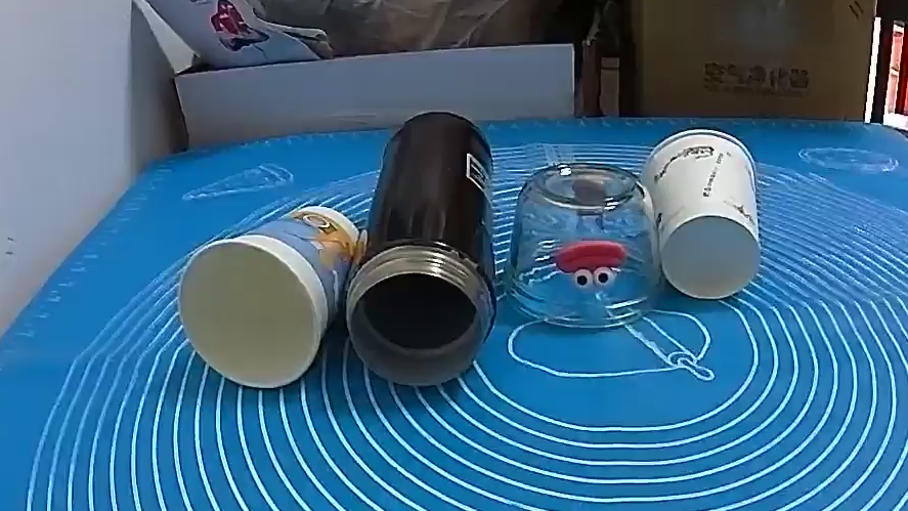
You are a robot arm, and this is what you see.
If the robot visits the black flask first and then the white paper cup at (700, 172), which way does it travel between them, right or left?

right

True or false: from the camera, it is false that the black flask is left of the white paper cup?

false

